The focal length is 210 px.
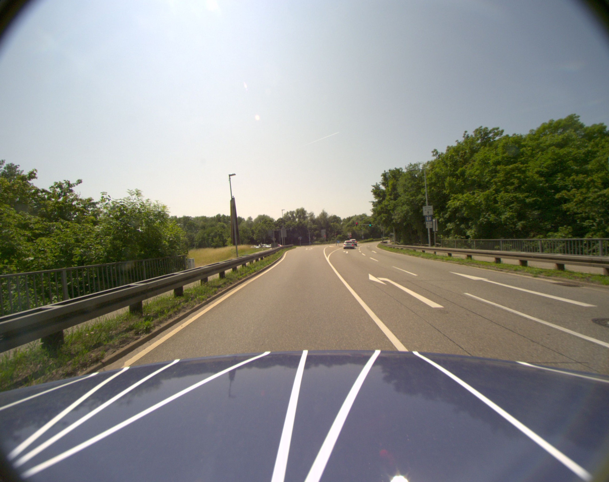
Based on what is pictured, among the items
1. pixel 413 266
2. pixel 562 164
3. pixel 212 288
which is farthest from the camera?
pixel 562 164

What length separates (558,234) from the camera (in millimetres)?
12113

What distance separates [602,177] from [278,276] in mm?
19815

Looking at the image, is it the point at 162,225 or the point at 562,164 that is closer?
the point at 162,225

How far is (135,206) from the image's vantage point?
8019 millimetres

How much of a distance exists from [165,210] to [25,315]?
5.15 metres

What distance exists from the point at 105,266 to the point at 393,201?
28.6 meters

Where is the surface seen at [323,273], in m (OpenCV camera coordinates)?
(0.90, 1.55, 11.01)

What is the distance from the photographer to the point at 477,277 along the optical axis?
28.7 feet

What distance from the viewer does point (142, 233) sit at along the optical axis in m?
8.62

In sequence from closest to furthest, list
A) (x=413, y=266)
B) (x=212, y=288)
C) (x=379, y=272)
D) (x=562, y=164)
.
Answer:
(x=212, y=288) → (x=379, y=272) → (x=413, y=266) → (x=562, y=164)

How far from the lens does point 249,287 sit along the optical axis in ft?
25.9

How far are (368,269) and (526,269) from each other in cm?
636

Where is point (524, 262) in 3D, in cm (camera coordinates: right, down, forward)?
(876, 75, 856)

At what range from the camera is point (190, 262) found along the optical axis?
10.6 meters

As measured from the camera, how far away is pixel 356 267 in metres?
12.7

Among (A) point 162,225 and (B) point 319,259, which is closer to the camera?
(A) point 162,225

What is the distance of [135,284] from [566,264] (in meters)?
15.0

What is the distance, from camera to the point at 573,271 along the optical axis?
26.8 feet

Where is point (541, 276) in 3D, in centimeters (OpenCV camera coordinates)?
(842, 117, 765)

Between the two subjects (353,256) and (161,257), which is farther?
(353,256)

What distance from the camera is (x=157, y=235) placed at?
352 inches

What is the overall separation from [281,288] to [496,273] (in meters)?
9.34
